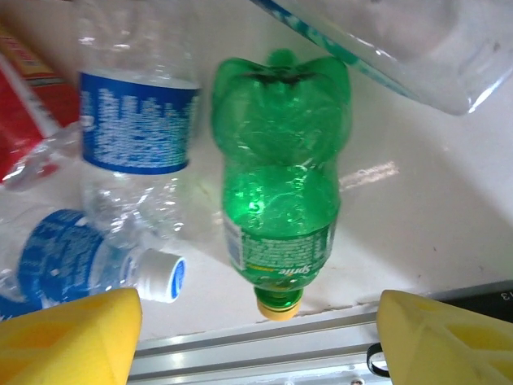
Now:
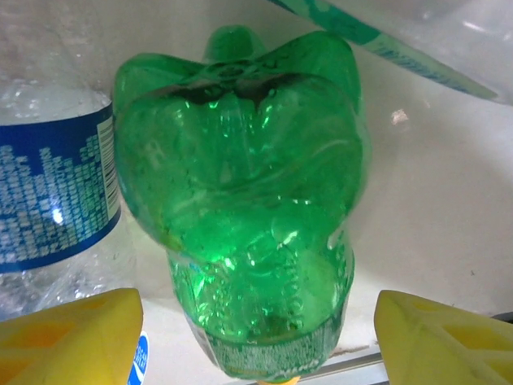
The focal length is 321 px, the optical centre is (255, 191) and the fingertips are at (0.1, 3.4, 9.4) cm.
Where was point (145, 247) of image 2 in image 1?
[195, 196]
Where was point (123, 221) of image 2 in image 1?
[190, 167]
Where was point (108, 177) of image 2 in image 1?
[191, 132]
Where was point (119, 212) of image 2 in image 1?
[190, 159]
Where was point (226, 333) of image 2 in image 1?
[253, 228]
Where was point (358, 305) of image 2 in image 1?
[345, 266]
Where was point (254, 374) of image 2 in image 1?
[265, 270]
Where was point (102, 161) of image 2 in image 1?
[191, 120]
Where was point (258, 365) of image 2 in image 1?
[270, 259]
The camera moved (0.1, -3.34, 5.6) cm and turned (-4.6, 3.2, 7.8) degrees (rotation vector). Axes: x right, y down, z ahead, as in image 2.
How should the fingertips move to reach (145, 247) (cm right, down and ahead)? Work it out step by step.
Same point in image 1: (195, 196)
Lens distortion: small
Without the rotation = (195, 196) rotated by (4.6, -3.2, -7.8) degrees = (176, 180)
Parallax in y = 180 − 247 = -67 px
Pixels from centre = 180 − 191 = -11 px
Depth = (focal length × move down − pixels from centre × move ahead) ÷ parallax = (321 × (-3.34) − (-11) × 5.6) ÷ (-67) = (-1072.14 − (-61.6)) ÷ (-67) = -1010.54 ÷ (-67) = 15.1 cm
Right of the camera = (x − centre x) × depth ÷ focal length = (145 − 255) × 15.1 ÷ 321 = -5.2 cm
Down from the camera = (y − centre y) × depth ÷ focal length = (247 − 191) × 15.1 ÷ 321 = 2.6 cm
Offset = (right, down, depth) − fingertips = (-5.2, 2.6, 15.1) − (0.1, 3.4, 9.4) = (-5.3, -0.8, 5.7) cm
Between the fingers? no
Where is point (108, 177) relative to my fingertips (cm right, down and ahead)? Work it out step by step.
Same point in image 1: (191, 132)
Lens distortion: small
Without the rotation = (191, 132) rotated by (4.6, -3.2, -7.8) degrees = (161, 115)
Parallax in y = 115 − 177 = -62 px
Pixels from centre = 115 − 191 = -76 px
Depth = (focal length × move down − pixels from centre × move ahead) ÷ parallax = (321 × (-3.34) − (-76) × 5.6) ÷ (-62) = (-1072.14 − (-425.6)) ÷ (-62) = -646.54 ÷ (-62) = 10.4 cm
Right of the camera = (x − centre x) × depth ÷ focal length = (108 − 255) × 10.4 ÷ 321 = -4.8 cm
Down from the camera = (y − centre y) × depth ÷ focal length = (177 − 191) × 10.4 ÷ 321 = -0.5 cm
Offset = (right, down, depth) − fingertips = (-4.8, -0.5, 10.4) − (0.1, 3.4, 9.4) = (-4.9, -3.9, 1.0) cm
Between the fingers? no
